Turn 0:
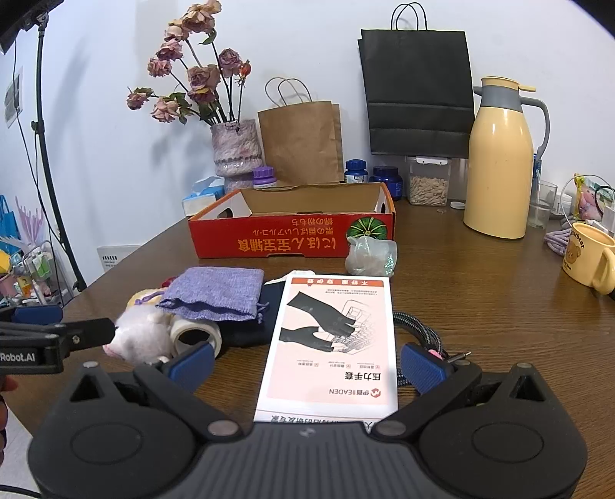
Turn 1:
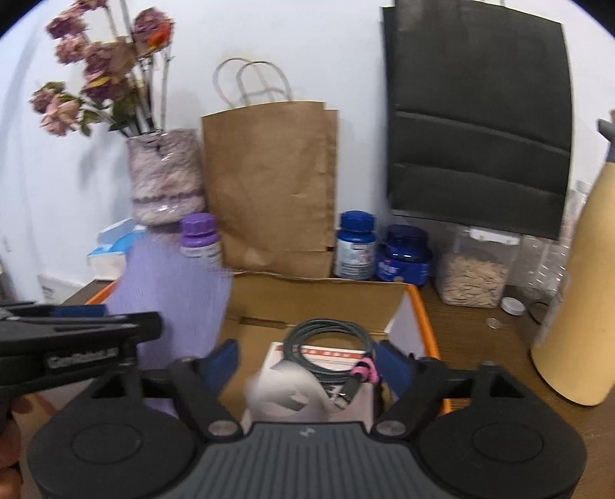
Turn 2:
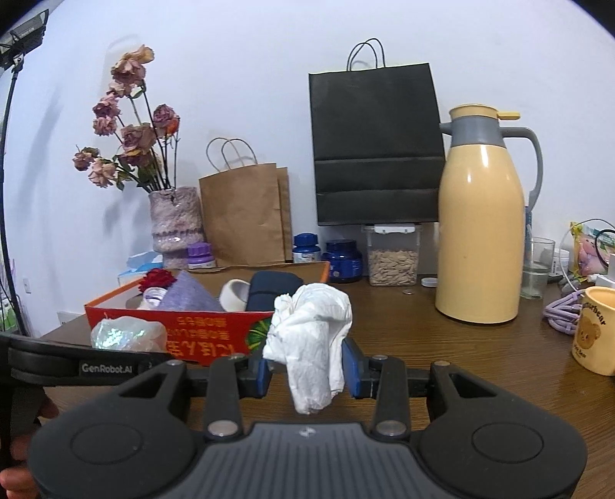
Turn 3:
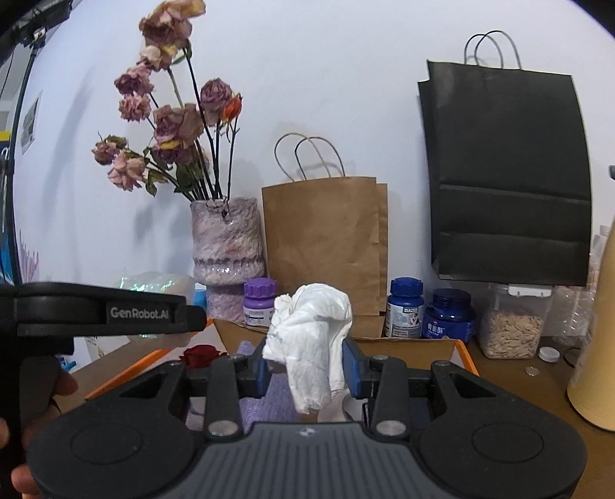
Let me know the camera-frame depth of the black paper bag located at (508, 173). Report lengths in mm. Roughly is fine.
294 mm
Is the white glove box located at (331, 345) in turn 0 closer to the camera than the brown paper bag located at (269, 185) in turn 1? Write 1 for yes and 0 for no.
1
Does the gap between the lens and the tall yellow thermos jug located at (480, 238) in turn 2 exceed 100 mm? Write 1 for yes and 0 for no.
1
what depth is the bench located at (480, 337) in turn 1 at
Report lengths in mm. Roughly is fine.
306 mm
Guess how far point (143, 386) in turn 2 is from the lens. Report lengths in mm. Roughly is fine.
72 mm
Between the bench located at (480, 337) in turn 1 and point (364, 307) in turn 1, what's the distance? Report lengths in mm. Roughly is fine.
161 mm
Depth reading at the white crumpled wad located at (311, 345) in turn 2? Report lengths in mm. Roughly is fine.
115 mm
